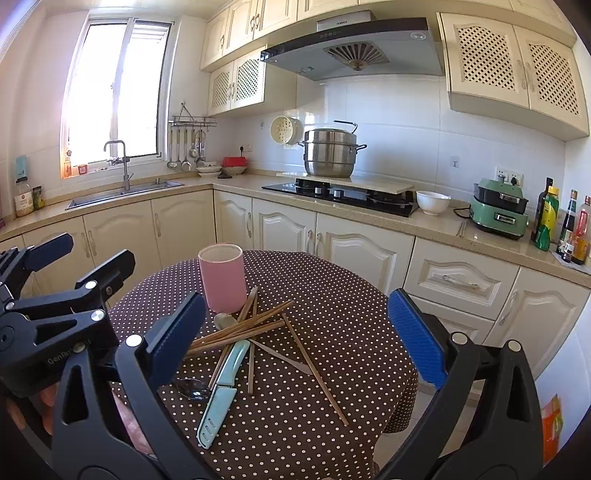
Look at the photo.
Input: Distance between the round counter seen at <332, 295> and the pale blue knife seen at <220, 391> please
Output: 29.6 cm
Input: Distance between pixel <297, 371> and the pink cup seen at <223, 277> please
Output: 19.4 cm
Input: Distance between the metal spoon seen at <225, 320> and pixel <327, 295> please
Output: 21.6 cm
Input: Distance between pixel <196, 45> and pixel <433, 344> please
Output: 231.8 cm
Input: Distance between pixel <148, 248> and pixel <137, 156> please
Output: 85.5 cm
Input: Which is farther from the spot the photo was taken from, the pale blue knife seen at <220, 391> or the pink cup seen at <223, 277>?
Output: the pink cup
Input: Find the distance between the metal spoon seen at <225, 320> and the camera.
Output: 33.3 cm
